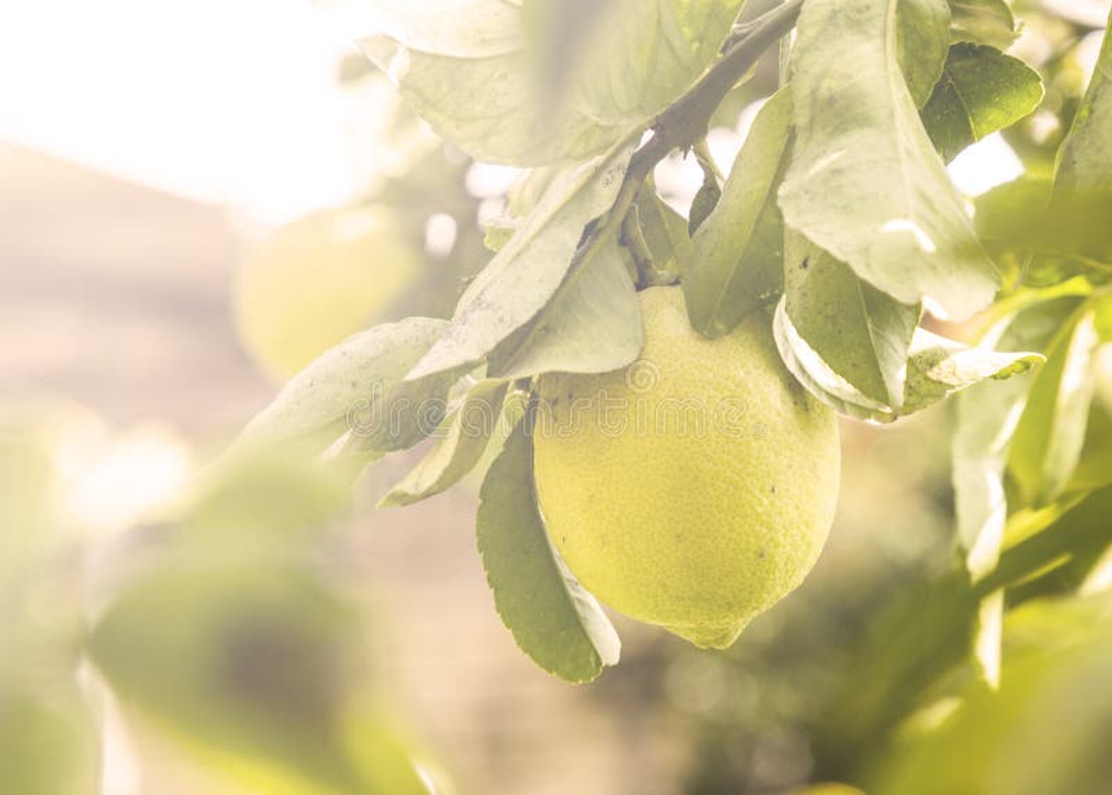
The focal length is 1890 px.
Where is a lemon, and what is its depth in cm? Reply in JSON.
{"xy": [687, 476], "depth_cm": 43.2}
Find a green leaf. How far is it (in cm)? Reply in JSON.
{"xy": [920, 381], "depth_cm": 41.1}
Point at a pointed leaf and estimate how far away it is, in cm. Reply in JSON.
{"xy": [537, 573], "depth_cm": 45.8}
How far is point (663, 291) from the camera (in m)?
0.448
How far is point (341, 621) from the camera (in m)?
0.232
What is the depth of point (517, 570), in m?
0.455
